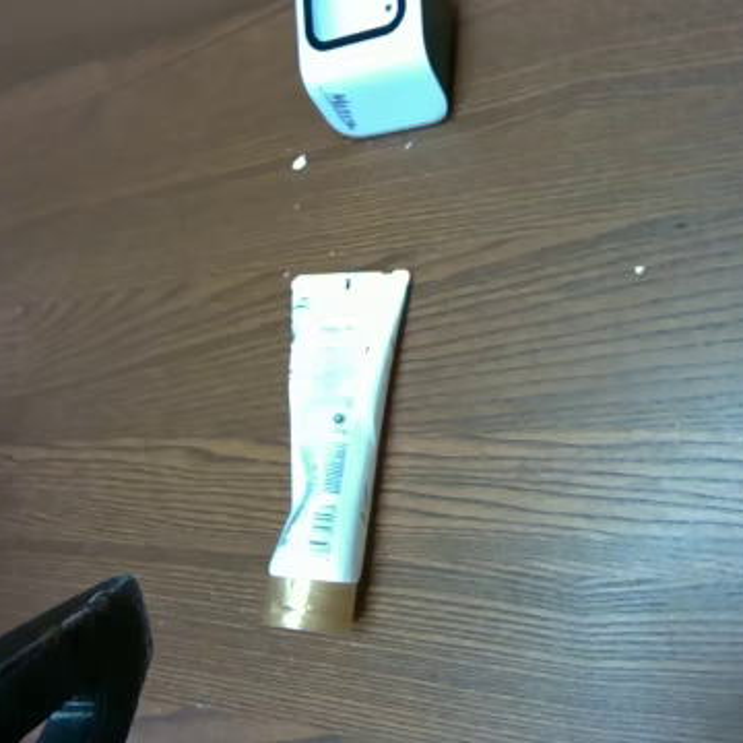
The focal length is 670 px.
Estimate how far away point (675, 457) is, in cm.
33.3
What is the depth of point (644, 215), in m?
0.376
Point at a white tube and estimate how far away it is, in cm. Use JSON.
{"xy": [347, 306], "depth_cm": 41.9}
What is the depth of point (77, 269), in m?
0.559
